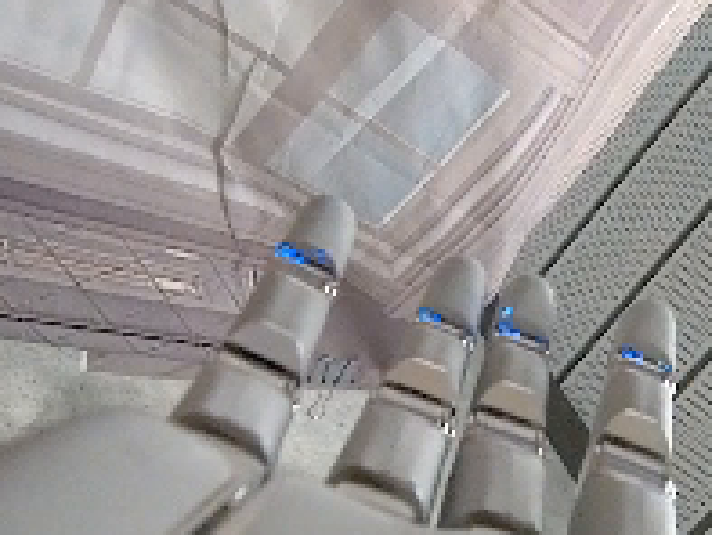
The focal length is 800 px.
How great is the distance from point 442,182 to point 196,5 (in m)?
0.221

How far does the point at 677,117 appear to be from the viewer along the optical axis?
148.9cm

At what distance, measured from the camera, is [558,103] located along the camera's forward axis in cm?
65.2

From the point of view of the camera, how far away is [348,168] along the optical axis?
67.3cm

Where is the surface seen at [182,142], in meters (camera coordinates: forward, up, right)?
(0.654, 0.083, -0.120)

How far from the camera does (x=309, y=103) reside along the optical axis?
63.3 centimetres

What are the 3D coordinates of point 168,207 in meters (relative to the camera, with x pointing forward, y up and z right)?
(0.685, 0.040, -0.138)

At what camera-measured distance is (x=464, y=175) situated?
0.680 meters

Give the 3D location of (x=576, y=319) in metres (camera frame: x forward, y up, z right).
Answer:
(1.550, -0.097, 0.444)

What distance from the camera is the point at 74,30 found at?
1.897 feet

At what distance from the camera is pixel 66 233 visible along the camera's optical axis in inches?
25.95

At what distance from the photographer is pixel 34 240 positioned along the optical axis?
652 millimetres

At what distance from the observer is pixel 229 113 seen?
64.2 cm
